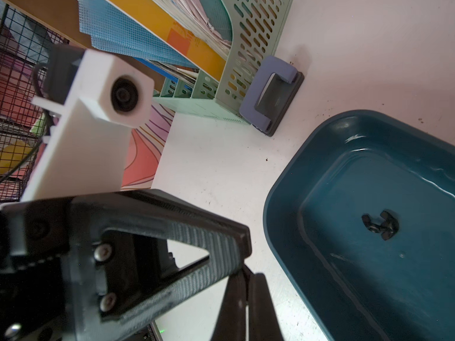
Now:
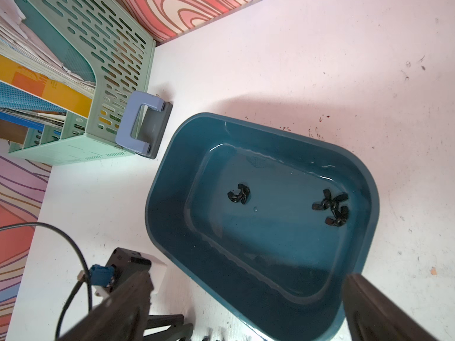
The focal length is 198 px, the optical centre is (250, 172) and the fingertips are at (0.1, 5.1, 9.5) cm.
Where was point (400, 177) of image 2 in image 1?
out of view
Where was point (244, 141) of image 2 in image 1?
[403, 153]
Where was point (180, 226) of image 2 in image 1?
[292, 229]
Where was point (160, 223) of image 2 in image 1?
[275, 223]
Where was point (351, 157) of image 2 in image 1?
out of view
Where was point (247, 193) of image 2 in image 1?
[395, 230]
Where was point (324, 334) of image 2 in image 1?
out of view
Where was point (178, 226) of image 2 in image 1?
[291, 229]
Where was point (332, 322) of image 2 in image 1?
out of view
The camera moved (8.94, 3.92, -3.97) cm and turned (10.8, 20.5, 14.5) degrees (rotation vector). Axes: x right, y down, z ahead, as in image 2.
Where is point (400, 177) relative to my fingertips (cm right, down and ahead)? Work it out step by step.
Same point in image 1: out of view, so can't triangulate
Depth by eye ≈ 20.7 cm
Right of the camera = (x - centre x) × depth / focal length = (400 - 250) × 20.7 / 198 = 15.7 cm
Down from the camera = (y - centre y) × depth / focal length = (177 - 172) × 20.7 / 198 = 0.5 cm
From the fingertips = (right, down, depth) - fingertips = (15.7, 0.5, 20.7) - (0.1, 5.1, 9.5) = (15.6, -4.6, 11.2) cm
If I closed now, would that point be between the fingertips? no
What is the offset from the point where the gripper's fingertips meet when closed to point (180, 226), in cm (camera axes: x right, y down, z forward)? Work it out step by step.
Same point in image 1: (292, 229)
Lens distortion: small
With the camera's turn undone = (292, 229) rotated by (-10.8, -20.5, -14.5) degrees = (240, 266)
Disparity in x = 240 - 180 = 60 px
Pixels from centre = 240 - 250 = -10 px
Depth = (focal length × move right - pixels from centre × move ahead) / disparity = (198 × 8.94 - (-10) × (-3.97)) / 60 = (1770.12 - 39.7) / 60 = 1730.42 / 60 = 28.8 cm
Right of the camera ≈ -10.2 cm
Down from the camera ≈ 7.4 cm
From the fingertips = (right, down, depth) - fingertips = (-10.2, 7.4, 28.8) - (0.1, 5.1, 9.5) = (-10.3, 2.3, 19.3) cm
If I closed now, would that point be between the fingertips? no
